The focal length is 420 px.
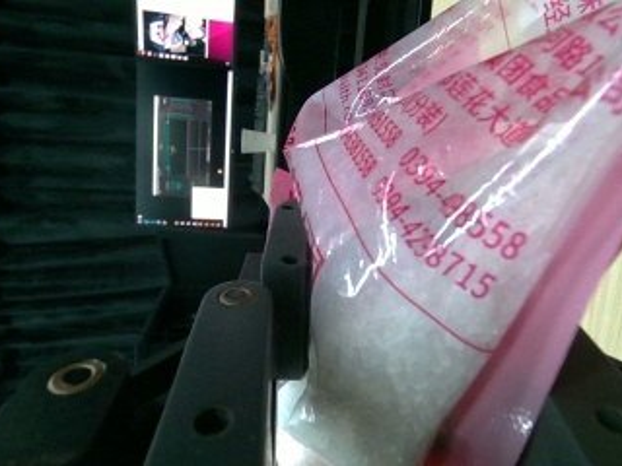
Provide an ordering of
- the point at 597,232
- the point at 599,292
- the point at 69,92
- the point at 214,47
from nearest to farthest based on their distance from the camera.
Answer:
the point at 597,232, the point at 599,292, the point at 214,47, the point at 69,92

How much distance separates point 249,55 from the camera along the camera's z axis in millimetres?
1832

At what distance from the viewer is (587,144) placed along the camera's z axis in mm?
60

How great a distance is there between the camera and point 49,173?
7.058 ft

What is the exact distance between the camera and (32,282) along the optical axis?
88.18 inches

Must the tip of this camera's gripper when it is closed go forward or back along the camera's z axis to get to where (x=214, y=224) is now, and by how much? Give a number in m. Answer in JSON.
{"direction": "forward", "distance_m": 1.830}

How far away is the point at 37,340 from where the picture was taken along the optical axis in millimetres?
2293

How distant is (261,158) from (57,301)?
4.869ft

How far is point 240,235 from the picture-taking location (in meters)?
1.966

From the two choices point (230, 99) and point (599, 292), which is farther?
point (230, 99)

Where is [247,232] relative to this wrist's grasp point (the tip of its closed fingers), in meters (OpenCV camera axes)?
(-0.302, -0.007, 1.846)

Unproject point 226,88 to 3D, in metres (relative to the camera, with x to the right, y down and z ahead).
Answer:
(-0.365, -0.629, 1.845)

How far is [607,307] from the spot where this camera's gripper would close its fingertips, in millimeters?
238

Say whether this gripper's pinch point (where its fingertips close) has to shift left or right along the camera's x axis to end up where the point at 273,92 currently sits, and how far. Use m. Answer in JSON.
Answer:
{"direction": "left", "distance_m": 0.134}

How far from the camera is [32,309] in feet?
7.428

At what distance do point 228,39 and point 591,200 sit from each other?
1980mm

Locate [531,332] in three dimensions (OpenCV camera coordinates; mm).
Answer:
(34, 15, 63)

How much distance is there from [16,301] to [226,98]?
5.107 feet

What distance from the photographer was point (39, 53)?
6.667 ft

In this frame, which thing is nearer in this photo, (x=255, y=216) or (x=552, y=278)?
(x=552, y=278)

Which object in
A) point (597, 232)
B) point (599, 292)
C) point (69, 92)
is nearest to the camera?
point (597, 232)

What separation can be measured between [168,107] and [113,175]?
1.830 feet

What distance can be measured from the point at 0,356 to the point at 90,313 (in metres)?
0.519

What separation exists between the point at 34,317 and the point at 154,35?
1.580 m

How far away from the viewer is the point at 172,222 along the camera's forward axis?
1927 millimetres

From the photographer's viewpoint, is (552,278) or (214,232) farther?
(214,232)

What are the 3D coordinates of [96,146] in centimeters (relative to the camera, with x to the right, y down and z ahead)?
(-106.7, -43.1, 213.8)
